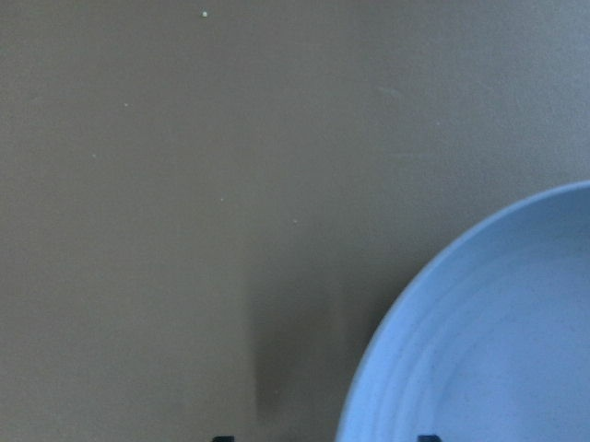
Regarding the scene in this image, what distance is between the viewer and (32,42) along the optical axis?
0.172m

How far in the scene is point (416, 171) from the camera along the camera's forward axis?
0.602ft

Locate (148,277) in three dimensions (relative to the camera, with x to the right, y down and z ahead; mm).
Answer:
(-58, 22, 171)

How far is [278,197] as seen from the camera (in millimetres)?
177

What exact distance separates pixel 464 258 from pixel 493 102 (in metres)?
0.075

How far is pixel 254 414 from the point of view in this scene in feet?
0.564

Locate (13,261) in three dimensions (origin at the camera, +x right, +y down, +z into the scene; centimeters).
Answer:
(-11.0, 1.5, 16.7)

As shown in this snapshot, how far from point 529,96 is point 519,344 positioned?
4.27 inches

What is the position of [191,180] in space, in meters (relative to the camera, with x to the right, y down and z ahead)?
(-0.042, -0.018, 0.175)

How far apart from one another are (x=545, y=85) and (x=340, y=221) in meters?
0.112

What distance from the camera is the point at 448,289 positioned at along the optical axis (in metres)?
0.165

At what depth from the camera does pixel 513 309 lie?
0.582 ft

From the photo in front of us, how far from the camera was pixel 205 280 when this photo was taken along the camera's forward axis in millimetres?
173

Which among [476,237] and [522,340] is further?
[522,340]

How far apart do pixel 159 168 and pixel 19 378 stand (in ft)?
0.321

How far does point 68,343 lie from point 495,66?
213 millimetres

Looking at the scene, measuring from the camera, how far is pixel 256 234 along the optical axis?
176 mm

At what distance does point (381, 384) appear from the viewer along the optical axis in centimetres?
16.1

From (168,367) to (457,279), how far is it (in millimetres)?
118
